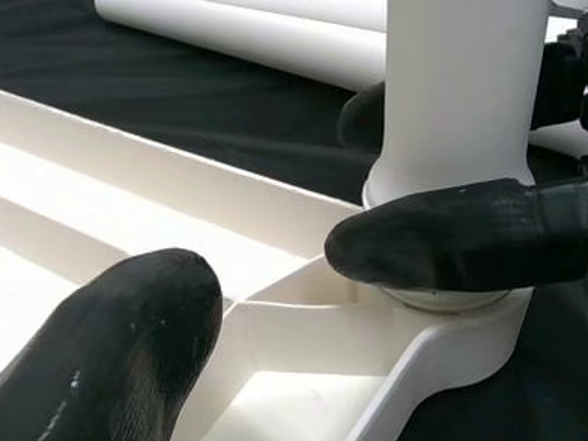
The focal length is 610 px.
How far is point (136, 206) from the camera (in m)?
0.256
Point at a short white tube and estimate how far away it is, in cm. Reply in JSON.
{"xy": [333, 54], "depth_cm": 31.7}
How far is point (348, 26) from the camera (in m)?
0.346
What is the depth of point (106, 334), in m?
0.066
